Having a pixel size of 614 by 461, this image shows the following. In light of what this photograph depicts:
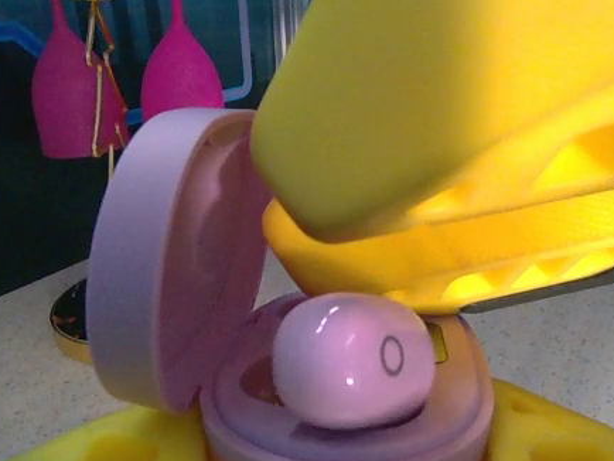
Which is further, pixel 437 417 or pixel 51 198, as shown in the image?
pixel 51 198

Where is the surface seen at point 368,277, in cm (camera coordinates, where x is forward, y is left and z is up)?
(7.0, -0.8, -0.6)

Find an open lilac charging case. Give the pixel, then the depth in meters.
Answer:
(157, 256), 0.056 meters

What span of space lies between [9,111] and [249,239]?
548mm

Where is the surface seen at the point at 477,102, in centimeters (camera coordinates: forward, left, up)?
(4.2, -1.3, 1.0)

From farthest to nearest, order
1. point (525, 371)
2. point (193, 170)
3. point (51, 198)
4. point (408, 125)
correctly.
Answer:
point (51, 198)
point (525, 371)
point (193, 170)
point (408, 125)

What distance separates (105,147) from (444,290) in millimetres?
511

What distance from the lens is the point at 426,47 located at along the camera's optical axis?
0.045 m

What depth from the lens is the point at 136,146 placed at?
6.2 centimetres

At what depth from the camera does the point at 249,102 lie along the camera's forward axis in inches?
31.88

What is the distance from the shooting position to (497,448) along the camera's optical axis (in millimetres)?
74

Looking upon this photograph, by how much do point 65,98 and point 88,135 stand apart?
37mm

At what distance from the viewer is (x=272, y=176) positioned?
5.7cm

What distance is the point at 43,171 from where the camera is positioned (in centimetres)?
59.1

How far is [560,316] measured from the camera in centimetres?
49.8

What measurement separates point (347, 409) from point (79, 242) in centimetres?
64.4

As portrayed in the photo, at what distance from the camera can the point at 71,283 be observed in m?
0.598

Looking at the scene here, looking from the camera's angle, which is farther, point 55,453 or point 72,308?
point 72,308
